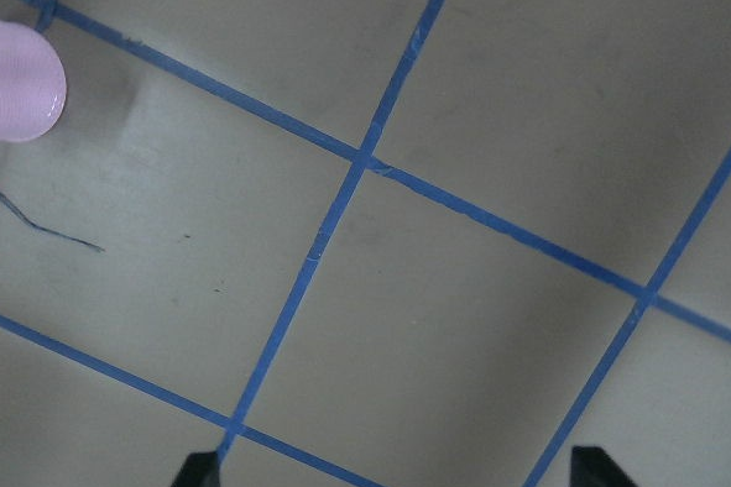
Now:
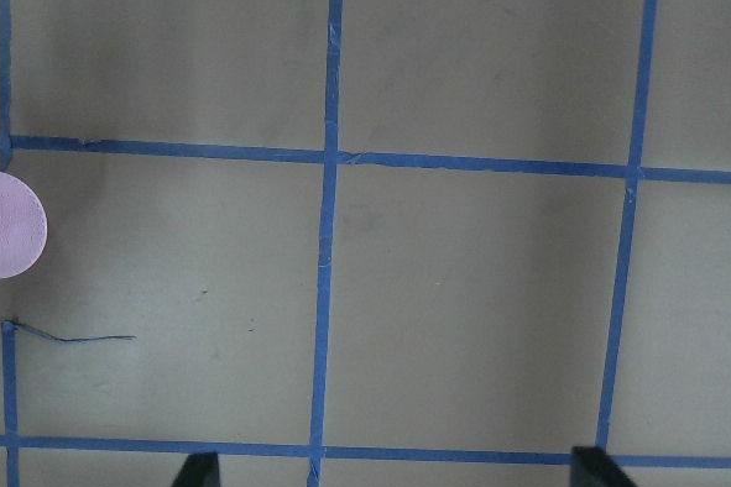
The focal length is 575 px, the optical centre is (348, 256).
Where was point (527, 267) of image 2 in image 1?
[505, 342]
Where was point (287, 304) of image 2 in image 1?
[262, 281]
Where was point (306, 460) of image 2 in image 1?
[222, 430]
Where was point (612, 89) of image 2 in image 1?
[665, 209]
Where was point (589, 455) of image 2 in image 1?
on the gripper
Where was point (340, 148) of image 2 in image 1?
[375, 154]
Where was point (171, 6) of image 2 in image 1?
out of view
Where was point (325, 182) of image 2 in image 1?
[347, 181]
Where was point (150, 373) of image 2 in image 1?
[105, 290]
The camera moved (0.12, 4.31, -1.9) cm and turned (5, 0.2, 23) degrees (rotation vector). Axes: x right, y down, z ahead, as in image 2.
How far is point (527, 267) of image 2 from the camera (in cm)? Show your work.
Match in image 1: (505, 342)
Lens distortion: small
Corrected for the turn = (505, 342) rotated by (-5, -0.2, -23) degrees = (536, 324)
Shift in y = 324 − 267 = 57 px
Pixels from centre = 324 − 256 = 68 px
Depth = (focal length × move down − pixels from centre × move ahead) / shift = (575 × 4.31 − 68 × (-1.9)) / 57 = (2478.25 − (-129.2)) / 57 = 2607.45 / 57 = 45.7 cm
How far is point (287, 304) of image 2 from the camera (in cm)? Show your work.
Match in image 1: (262, 281)
Lens distortion: small
Corrected for the turn = (262, 281) rotated by (-5, -0.2, -23) degrees = (286, 363)
Shift in y = 363 − 304 = 59 px
Pixels from centre = 363 − 256 = 107 px
Depth = (focal length × move down − pixels from centre × move ahead) / shift = (575 × 4.31 − 107 × (-1.9)) / 59 = (2478.25 − (-203.3)) / 59 = 2681.55 / 59 = 45.5 cm
